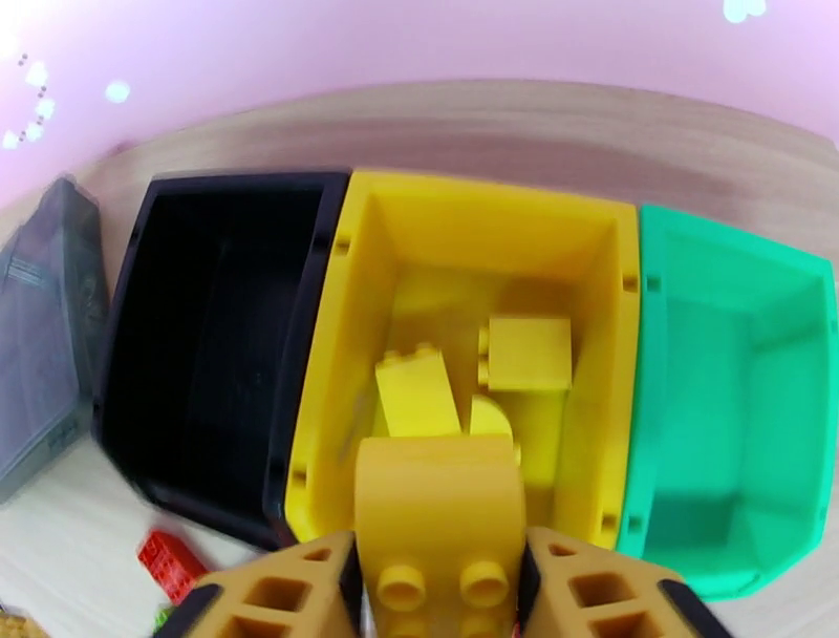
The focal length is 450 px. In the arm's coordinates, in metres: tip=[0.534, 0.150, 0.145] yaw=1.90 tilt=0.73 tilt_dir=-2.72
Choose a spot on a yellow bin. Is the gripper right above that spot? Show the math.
Yellow bin: at (478, 215)
Going straight down, the gripper lands at: (442, 549)
Offset right in the picture ≈ 0.012 m
Offset up in the picture ≈ 0.115 m
Picture right, in the arm's axes = (cos(yaw), sin(yaw)) = (cos(1.90), sin(1.90)) = (-0.323, 0.946)
Picture up, in the arm's axes = (-sin(yaw), cos(yaw)) = (-0.946, -0.323)
Move = offset right × picture right + offset up × picture up = 0.012 × (-0.323, 0.946) + 0.115 × (-0.946, -0.323) = (-0.113, -0.026) m
Target = tip + move = (0.534, 0.150) + (-0.113, -0.026) = (0.421, 0.124) m
Distance to move = √((-0.113)² + (-0.026)²) = 0.116 m
Lined up (within 0.02 m)? 0.116 ≥ 0.02, so no
